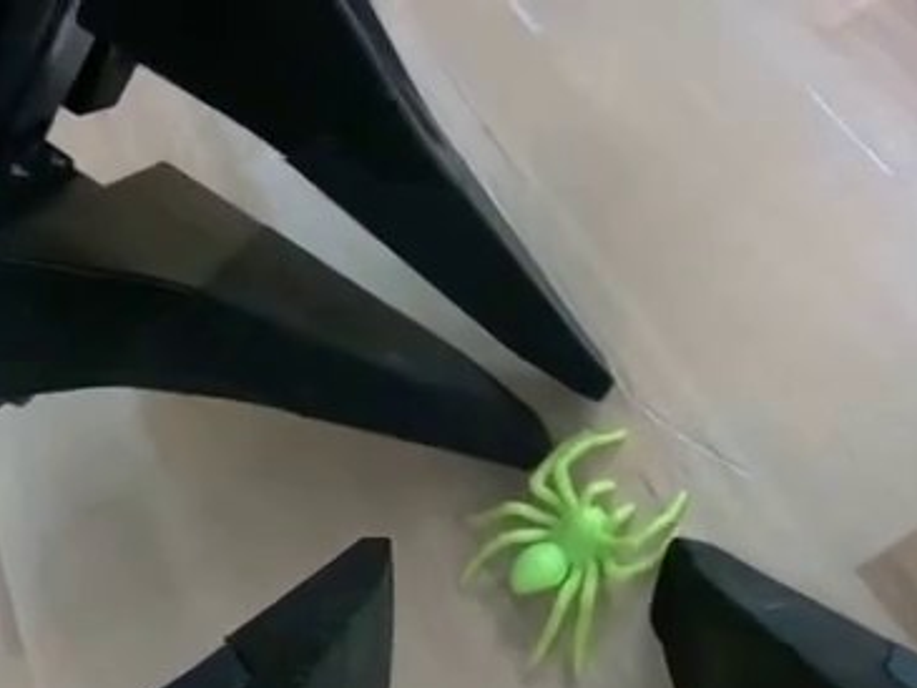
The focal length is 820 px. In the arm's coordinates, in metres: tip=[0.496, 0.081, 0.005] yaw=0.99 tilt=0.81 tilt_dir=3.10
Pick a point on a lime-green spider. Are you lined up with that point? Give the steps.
Lime-green spider: at (566, 553)
Going straight down, the gripper lands at: (560, 590)
Error right in the picture ≈ 0.001 m
Error up in the picture ≈ 0.006 m
Picture right, in the arm's axes = (cos(yaw), sin(yaw)) = (cos(0.99), sin(0.99)) = (0.549, 0.836)
Picture up, in the arm's axes = (-sin(yaw), cos(yaw)) = (-0.836, 0.549)
Move = error right × picture right + error up × picture up = 0.001 × (0.549, 0.836) + 0.006 × (-0.836, 0.549) = (-0.004, 0.004) m
Goal = tip + move = (0.496, 0.081) + (-0.004, 0.004) = (0.492, 0.085) m
Distance to move = √((-0.004)² + 0.004²) = 0.006 m
Lined up (within 0.02 m)? 0.006 < 0.02, so yes
